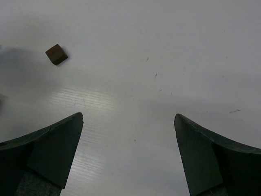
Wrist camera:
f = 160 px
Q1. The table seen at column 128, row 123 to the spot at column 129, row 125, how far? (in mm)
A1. The straight-line distance between the table seen at column 128, row 123 and the spot at column 129, row 125 is 4 millimeters.

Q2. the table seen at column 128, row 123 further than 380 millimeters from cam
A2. no

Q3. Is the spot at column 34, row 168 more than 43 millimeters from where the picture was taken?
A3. yes

